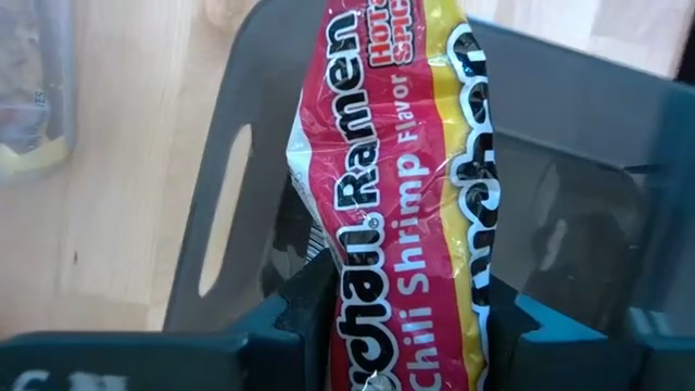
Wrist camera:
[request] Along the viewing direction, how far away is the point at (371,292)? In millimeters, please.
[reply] 70 mm
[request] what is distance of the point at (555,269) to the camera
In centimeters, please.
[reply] 18.6 cm
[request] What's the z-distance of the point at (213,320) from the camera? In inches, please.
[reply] 7.4 in
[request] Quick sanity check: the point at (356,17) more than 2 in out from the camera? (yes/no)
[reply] Yes
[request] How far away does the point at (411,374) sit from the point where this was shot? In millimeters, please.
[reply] 69 mm
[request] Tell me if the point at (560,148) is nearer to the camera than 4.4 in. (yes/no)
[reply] No
